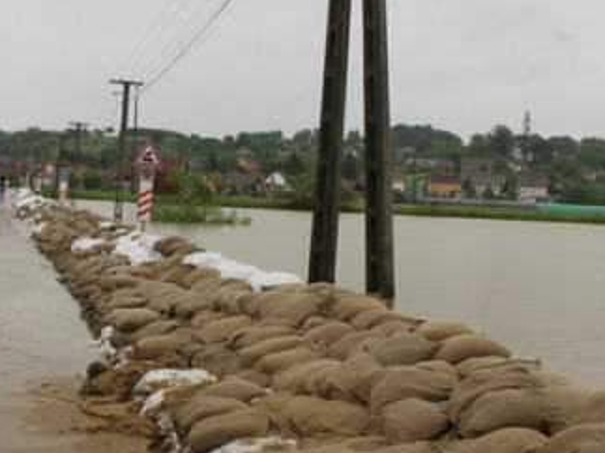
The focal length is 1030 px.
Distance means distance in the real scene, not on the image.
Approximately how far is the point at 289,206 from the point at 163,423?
71400mm

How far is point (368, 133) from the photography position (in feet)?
37.1

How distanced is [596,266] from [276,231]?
1578 cm

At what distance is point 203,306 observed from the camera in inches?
385

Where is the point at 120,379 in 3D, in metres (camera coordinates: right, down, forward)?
(-1.38, 1.16, 7.74)

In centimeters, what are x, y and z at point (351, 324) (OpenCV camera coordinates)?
(36, 74, 773)

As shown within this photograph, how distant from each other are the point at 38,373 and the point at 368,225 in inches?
171

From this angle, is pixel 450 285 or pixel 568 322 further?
pixel 450 285

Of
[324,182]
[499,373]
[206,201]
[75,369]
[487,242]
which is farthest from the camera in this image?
[206,201]

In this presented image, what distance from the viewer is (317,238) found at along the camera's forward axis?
12.2 meters

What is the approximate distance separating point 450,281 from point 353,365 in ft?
61.7

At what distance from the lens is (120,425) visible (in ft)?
21.7

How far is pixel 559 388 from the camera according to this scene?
5.09 metres

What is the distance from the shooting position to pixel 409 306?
19.5 m

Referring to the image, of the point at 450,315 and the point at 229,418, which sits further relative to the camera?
the point at 450,315

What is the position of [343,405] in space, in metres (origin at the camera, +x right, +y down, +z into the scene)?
(0.22, 0.98, 5.68)

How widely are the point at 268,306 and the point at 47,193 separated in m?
69.6

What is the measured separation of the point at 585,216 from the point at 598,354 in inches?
2615

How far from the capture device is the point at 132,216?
52.0m

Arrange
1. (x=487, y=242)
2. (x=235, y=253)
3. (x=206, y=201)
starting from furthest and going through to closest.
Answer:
1. (x=206, y=201)
2. (x=487, y=242)
3. (x=235, y=253)

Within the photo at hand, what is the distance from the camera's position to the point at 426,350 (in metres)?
6.17

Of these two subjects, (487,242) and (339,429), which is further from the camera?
(487,242)

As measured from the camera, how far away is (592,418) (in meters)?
4.60
